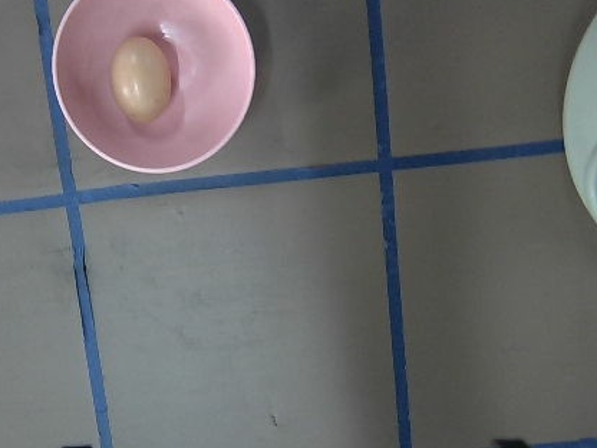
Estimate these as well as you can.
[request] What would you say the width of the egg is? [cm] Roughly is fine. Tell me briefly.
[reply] About 4cm, judging by the image.
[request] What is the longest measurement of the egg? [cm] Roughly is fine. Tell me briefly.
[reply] close to 6cm
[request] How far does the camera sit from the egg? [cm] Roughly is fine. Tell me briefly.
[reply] Close to 47cm.
